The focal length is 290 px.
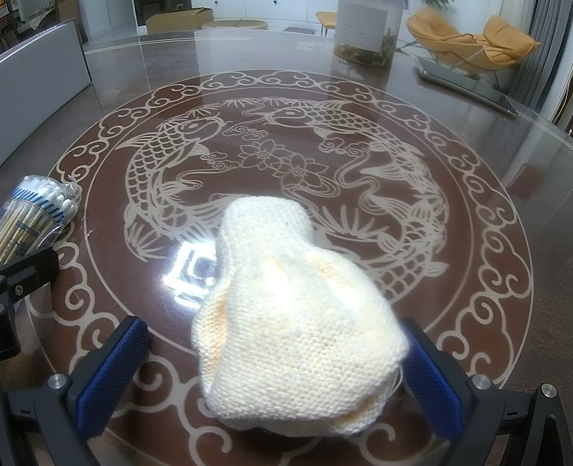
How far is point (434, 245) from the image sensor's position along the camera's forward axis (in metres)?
0.133

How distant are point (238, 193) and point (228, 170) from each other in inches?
0.79

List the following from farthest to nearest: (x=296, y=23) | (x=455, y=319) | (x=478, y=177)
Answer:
(x=296, y=23), (x=478, y=177), (x=455, y=319)

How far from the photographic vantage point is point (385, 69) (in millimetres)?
282

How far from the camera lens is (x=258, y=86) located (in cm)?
22.6

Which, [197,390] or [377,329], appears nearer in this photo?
[377,329]

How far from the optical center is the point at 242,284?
2.92 inches

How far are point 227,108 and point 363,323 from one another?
0.188 metres

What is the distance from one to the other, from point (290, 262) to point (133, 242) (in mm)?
86

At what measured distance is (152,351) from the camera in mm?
94

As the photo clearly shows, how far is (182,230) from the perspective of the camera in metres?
0.130

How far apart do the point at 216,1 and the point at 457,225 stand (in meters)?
2.810

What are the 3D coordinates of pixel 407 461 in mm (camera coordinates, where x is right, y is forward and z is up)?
(46, 73, -83)

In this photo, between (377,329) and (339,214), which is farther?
(339,214)

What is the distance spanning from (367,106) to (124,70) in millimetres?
287

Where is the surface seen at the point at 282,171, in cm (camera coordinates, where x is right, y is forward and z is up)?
(-0.2, 15.7, 3.4)

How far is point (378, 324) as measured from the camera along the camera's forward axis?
0.068 metres

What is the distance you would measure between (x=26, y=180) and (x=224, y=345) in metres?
0.145

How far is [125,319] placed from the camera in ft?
0.291

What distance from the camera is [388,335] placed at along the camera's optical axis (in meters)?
0.065

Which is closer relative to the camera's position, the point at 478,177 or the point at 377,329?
the point at 377,329

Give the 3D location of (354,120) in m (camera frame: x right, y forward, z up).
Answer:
(0.052, 0.198, 0.084)

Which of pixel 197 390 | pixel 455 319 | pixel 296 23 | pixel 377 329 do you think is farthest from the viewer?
pixel 296 23
